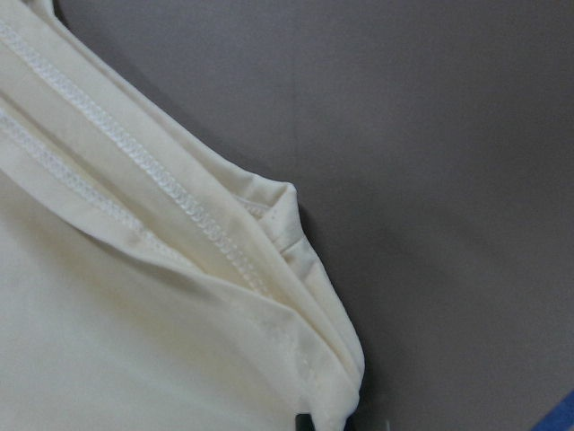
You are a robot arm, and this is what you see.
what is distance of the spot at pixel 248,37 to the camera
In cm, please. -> 18.2 centimetres.
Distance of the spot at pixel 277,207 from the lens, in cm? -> 18.0 centimetres.
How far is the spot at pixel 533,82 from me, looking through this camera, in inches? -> 6.7 inches.
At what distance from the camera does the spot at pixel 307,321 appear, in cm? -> 17.5 centimetres.
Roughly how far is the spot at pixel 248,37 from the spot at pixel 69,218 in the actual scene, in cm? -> 11.8 centimetres.
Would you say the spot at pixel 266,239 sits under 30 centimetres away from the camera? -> Yes.
